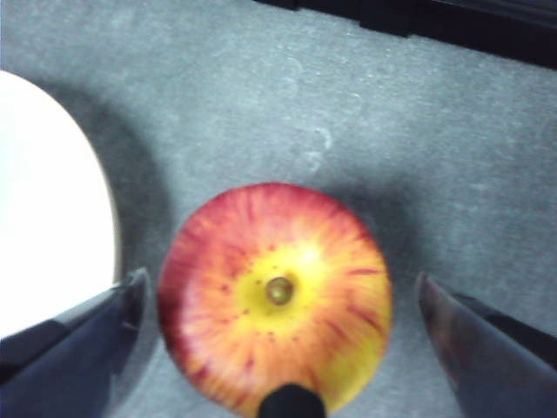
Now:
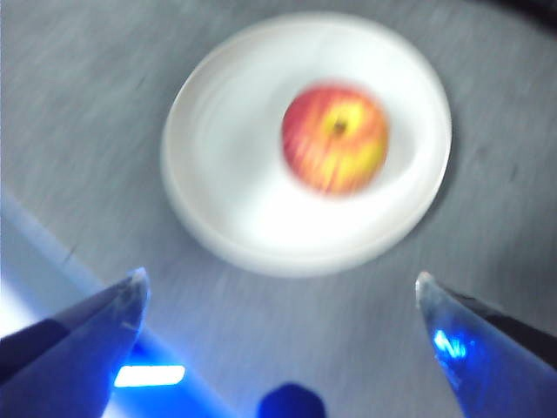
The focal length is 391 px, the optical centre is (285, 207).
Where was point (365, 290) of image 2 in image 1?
out of view
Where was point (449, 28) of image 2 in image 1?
[137, 46]
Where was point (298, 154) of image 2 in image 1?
out of view
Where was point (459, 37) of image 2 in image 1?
[152, 55]
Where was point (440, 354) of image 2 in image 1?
on the gripper
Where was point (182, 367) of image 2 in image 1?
out of view
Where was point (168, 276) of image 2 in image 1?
out of view
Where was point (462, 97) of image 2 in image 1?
[168, 147]
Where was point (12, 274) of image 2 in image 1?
out of view
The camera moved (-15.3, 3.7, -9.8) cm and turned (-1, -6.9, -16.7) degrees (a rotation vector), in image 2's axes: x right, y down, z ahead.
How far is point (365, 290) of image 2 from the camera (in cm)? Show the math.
Same point in image 1: out of view, so can't triangulate
Depth by eye ≈ 26.5 cm
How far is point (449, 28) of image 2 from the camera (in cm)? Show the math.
Same point in image 1: (137, 46)
Lens distortion: small
With the camera's turn undone = (137, 46) rotated by (1, 6.9, 16.7) degrees = (239, 15)
Parallax in x = 239 - 449 = -210 px
Pixels from centre = 239 - 285 = -46 px
Depth = (focal length × move right - pixels from centre × move ahead) / parallax = (391 × (-15.3) - (-46) × (-9.8)) / (-210) = (-5982.3 - 450.8) / (-210) = -6433.1 / (-210) = 30.6 cm
